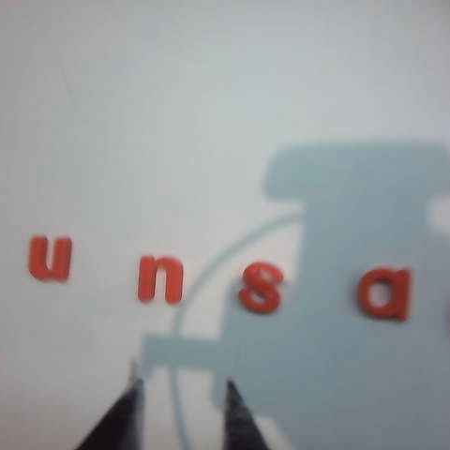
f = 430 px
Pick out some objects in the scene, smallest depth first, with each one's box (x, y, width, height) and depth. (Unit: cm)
- red plastic letter: [358, 268, 54, 53]; 18.8 cm
- red plastic letter: [238, 262, 46, 52]; 20.4 cm
- red plastic letter: [138, 256, 46, 49]; 22.1 cm
- red plastic letter: [28, 235, 44, 45]; 24.0 cm

